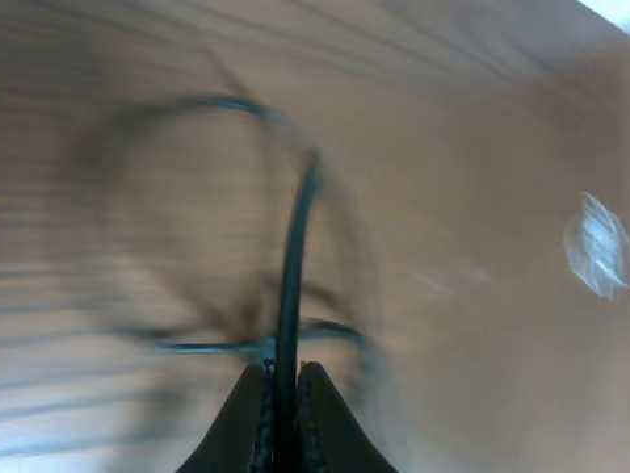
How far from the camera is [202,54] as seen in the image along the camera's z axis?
213 millimetres

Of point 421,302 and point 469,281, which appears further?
point 469,281

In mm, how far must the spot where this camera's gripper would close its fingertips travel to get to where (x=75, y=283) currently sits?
120

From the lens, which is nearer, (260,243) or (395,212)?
(260,243)

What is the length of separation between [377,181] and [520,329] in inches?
9.59

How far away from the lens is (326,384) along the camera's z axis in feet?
0.267

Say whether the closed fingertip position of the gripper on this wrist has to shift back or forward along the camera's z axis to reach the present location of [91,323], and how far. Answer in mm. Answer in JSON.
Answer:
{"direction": "forward", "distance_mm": 80}

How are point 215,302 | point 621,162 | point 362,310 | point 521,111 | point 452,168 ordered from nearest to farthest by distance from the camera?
point 215,302 → point 362,310 → point 452,168 → point 521,111 → point 621,162

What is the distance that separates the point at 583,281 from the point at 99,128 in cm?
56.7

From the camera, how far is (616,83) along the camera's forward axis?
2.135 ft

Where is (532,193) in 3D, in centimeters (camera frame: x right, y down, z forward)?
(22.4, -4.4, 45.6)

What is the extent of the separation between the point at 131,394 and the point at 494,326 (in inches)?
12.73

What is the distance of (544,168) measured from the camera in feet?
1.565

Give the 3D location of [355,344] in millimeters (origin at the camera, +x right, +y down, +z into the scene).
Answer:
(25, 70, 279)

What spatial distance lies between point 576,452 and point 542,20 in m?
0.495

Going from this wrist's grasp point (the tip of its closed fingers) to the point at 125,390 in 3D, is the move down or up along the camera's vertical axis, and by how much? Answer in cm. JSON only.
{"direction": "down", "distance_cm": 3.5}

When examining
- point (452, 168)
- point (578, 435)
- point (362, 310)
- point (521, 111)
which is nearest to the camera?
point (362, 310)

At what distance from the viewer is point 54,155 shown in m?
0.167

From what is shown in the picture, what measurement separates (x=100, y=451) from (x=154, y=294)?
0.229 ft

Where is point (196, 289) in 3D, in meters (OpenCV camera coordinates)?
(-0.059, 0.026, 0.207)

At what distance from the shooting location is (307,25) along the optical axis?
260mm

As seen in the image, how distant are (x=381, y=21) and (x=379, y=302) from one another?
0.650 feet

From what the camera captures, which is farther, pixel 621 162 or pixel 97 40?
pixel 621 162

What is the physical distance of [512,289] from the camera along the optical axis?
0.422m

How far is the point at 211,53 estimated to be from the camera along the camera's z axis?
0.216 metres

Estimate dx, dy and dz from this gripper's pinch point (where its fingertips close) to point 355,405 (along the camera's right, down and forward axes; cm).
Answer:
(3.3, 7.5, 18.3)

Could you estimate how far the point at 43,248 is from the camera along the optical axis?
0.164 m
